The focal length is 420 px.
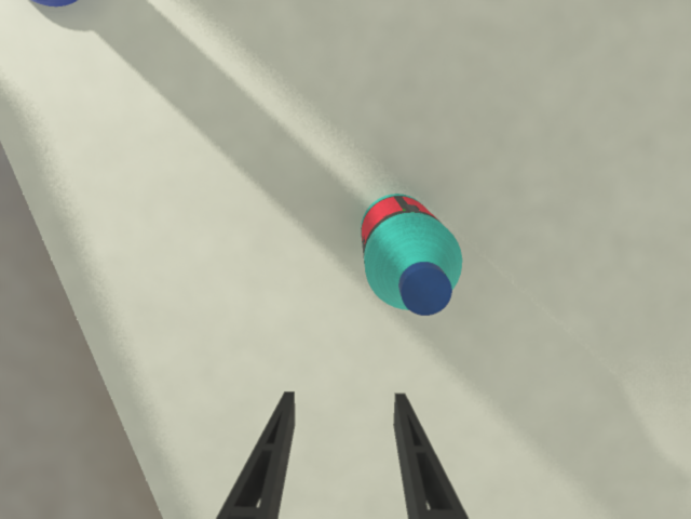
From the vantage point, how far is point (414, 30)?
36.4cm

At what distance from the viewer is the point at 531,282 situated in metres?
0.428

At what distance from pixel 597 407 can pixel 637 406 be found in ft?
0.145

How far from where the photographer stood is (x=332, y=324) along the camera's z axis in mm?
445

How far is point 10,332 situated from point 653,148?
767 millimetres

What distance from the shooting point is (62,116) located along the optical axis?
0.388m

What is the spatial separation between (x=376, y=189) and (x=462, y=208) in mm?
87

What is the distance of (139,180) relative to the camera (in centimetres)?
40.4

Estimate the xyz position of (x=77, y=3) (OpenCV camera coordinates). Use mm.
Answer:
(-233, -222, 362)

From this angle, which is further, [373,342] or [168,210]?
[373,342]

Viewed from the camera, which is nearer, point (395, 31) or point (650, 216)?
point (395, 31)

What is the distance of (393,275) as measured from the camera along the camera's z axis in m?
0.269

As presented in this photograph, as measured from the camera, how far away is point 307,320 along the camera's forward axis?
443mm

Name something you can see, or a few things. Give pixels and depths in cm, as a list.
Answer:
- bottle [409,255]: 26.4 cm

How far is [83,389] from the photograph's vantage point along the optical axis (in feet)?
2.127

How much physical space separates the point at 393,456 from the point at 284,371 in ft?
0.550

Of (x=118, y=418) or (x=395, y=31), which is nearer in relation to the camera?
(x=395, y=31)

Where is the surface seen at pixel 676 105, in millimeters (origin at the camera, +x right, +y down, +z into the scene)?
(301, -140, 379)
